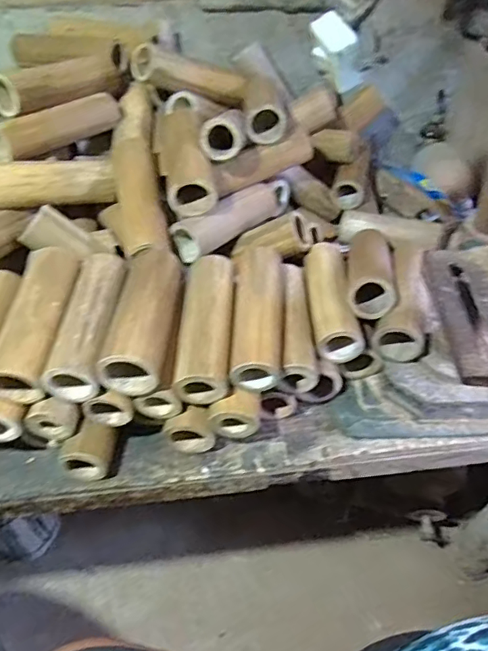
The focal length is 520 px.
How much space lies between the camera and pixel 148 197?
663 millimetres

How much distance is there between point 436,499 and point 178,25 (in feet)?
3.122

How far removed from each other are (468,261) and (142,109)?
552 millimetres

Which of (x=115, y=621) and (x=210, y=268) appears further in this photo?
(x=115, y=621)

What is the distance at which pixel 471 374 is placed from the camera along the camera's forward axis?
37.6 centimetres

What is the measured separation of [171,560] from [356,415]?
0.640m

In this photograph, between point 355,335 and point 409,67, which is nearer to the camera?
point 355,335

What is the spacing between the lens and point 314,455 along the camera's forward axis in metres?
0.596

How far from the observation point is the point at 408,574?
1000 mm

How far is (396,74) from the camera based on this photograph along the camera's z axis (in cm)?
96.9

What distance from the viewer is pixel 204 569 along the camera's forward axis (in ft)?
3.325

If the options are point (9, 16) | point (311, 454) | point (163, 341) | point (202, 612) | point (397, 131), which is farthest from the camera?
point (397, 131)

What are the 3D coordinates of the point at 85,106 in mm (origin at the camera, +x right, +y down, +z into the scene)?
(-222, -307, 738)

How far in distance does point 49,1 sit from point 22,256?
0.480m

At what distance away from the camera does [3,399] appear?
54.0cm

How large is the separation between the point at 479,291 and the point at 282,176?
0.475 meters

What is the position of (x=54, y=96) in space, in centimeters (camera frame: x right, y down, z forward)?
(-25.4, -30.7, 70.7)

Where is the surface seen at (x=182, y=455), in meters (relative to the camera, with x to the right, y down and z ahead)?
(-0.070, 0.147, 0.596)

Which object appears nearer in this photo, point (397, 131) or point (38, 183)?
point (38, 183)

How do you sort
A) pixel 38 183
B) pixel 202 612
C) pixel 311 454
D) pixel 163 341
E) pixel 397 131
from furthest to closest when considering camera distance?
1. pixel 397 131
2. pixel 202 612
3. pixel 38 183
4. pixel 311 454
5. pixel 163 341

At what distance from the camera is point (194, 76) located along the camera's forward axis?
76.1 cm

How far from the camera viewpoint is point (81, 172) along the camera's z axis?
26.95 inches

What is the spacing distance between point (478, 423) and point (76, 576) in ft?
2.717
